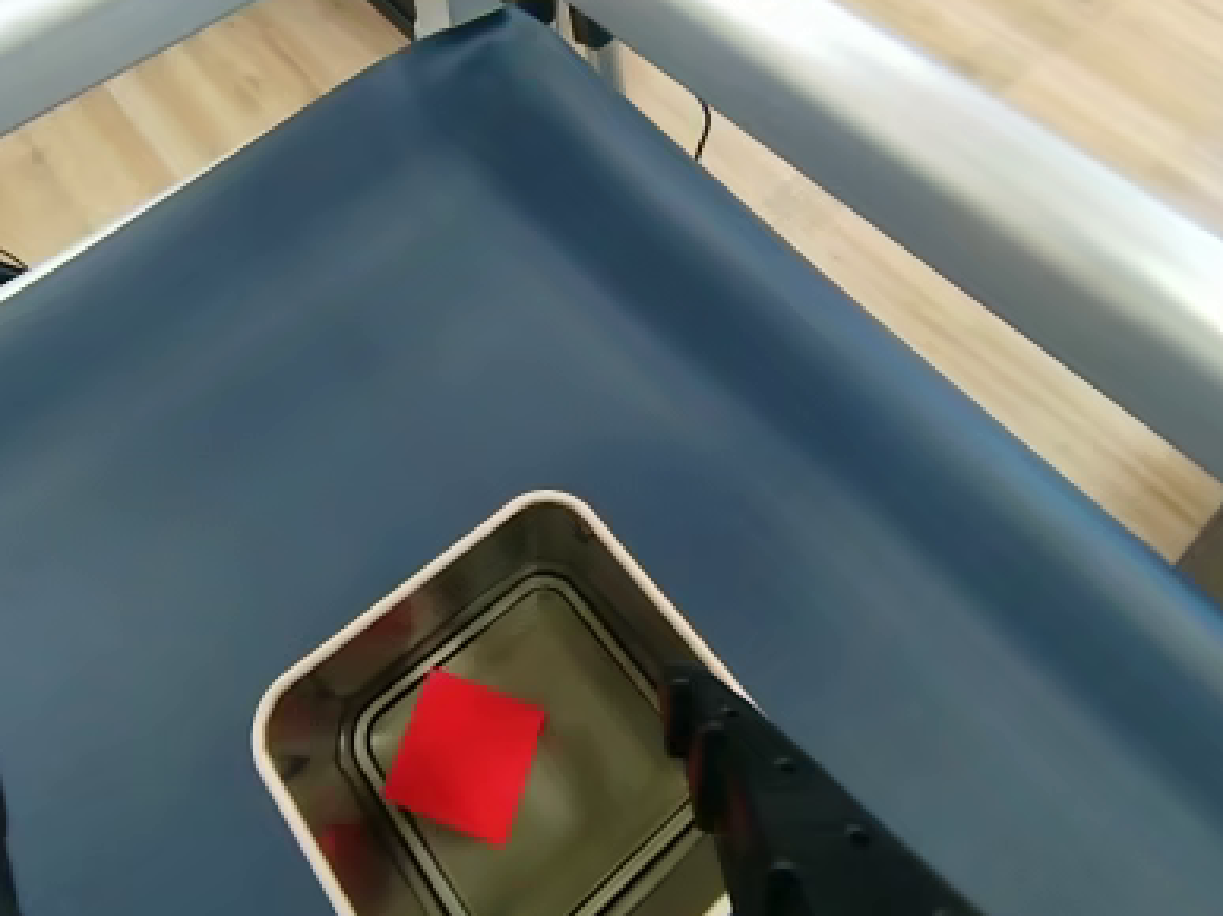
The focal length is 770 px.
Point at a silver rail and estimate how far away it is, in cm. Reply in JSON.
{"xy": [949, 162], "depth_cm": 17.5}
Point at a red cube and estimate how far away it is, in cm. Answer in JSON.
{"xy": [469, 756], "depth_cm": 19.0}
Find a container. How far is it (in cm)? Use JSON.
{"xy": [592, 819], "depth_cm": 19.4}
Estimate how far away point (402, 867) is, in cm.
18.9
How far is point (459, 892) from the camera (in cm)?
18.8
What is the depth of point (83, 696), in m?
0.22
